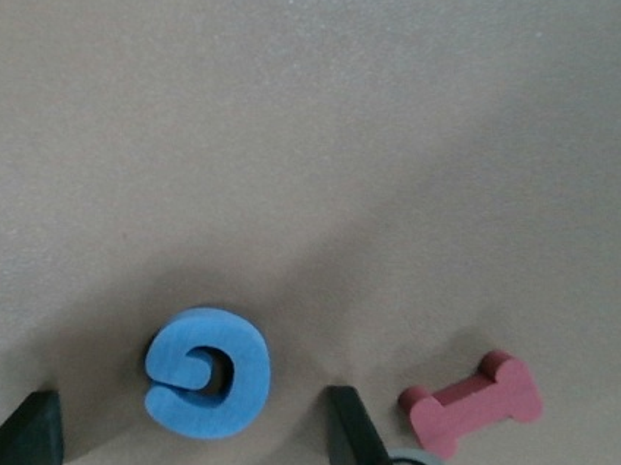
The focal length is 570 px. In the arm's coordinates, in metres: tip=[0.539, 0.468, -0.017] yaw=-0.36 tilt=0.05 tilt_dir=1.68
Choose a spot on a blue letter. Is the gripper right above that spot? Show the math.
Blue letter: at (208, 372)
Spot straight below the gripper: (190, 405)
Error right in the image ≈ 0.007 m
Error up in the image ≈ 0.018 m
Image right, in the arm's axes = (cos(yaw), sin(yaw)) = (cos(-0.36), sin(-0.36)) = (0.936, -0.352)
Image up, in the arm's axes = (-sin(yaw), cos(yaw)) = (0.352, 0.936)
Move = error right × image right + error up × image up = 0.007 × (0.936, -0.352) + 0.018 × (0.352, 0.936) = (0.013, 0.014) m
Target = tip + move = (0.539, 0.468) + (0.013, 0.014) = (0.552, 0.482) m
Distance to move = √(0.013² + 0.014²) = 0.019 m
Lined up (within 0.02 m)? 0.019 < 0.02, so yes
